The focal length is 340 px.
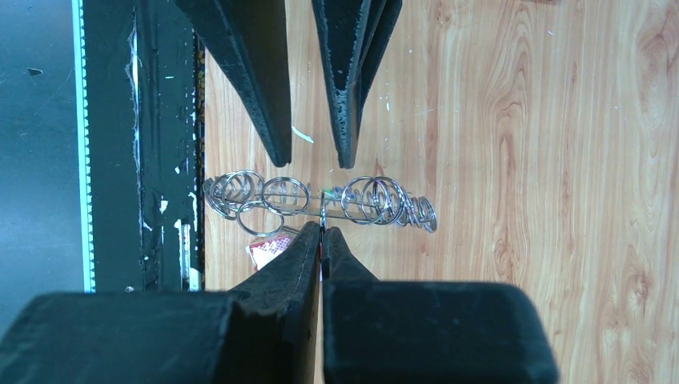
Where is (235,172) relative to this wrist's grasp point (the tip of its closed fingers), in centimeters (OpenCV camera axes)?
(-11.1, -3.8, 24.8)

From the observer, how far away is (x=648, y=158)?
43.3 cm

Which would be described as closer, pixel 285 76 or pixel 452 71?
pixel 285 76

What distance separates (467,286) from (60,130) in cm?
47.7

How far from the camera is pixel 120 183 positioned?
1.271 ft

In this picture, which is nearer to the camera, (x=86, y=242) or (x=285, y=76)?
(x=285, y=76)

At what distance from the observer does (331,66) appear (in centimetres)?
11.3

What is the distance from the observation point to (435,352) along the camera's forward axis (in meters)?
0.03

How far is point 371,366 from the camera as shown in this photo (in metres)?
0.03

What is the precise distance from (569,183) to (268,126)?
433 mm

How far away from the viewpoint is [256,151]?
39.8 centimetres

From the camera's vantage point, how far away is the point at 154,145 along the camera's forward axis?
38.9cm

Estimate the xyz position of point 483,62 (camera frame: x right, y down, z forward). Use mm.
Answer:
(177, -153, 410)

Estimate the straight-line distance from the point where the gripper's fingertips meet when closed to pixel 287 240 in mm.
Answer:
247

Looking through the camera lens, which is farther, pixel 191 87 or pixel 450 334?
pixel 191 87

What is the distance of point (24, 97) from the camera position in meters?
0.38

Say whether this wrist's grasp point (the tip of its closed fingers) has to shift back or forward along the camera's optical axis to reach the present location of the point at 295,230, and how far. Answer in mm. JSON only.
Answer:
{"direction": "forward", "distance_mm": 248}

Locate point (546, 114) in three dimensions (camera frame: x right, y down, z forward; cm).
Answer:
(25.9, -9.4, 42.0)

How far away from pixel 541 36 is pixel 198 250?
1.595 ft

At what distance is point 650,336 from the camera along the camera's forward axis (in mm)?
448

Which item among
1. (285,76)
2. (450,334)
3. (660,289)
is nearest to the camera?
(450,334)

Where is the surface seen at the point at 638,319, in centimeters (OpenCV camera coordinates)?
(39.6, 17.0, 44.6)

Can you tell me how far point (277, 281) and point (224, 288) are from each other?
0.35m

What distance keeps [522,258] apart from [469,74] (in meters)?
0.24

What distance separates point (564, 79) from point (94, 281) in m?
0.61

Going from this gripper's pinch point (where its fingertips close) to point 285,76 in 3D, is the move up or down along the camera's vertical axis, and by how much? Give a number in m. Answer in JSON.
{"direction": "up", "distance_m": 0.069}

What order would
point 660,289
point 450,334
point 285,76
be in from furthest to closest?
point 660,289 > point 285,76 > point 450,334
